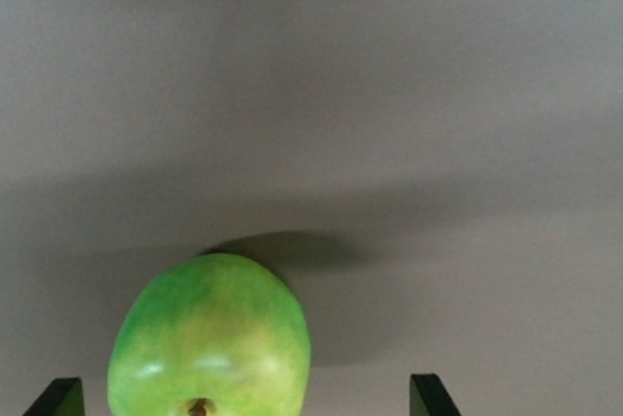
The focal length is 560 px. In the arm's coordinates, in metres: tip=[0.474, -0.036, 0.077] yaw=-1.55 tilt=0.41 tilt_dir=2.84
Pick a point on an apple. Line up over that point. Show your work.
Apple: at (209, 367)
Where the gripper would land: (284, 226)
Error right in the image ≈ -0.019 m
Error up in the image ≈ -0.021 m
Image right, in the arm's axes = (cos(yaw), sin(yaw)) = (cos(-1.55), sin(-1.55)) = (0.021, -1.000)
Image up, in the arm's axes = (-sin(yaw), cos(yaw)) = (1.000, 0.021)
Move = error right × image right + error up × image up = -0.019 × (0.021, -1.000) + (-0.021) × (1.000, 0.021) = (-0.021, 0.019) m
Target = tip + move = (0.474, -0.036) + (-0.021, 0.019) = (0.453, -0.017) m
Length of the move = √((-0.021)² + 0.019²) = 0.028 m
Lined up before the move (within 0.02 m)? 0.028 ≥ 0.02, so no
